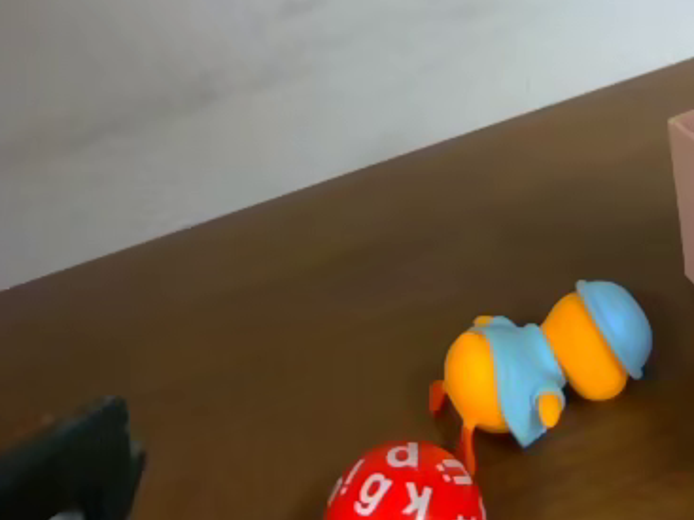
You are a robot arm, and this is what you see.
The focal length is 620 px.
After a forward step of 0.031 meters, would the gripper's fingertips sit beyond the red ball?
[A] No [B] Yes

[A] No

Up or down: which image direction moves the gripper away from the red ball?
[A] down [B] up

[B] up

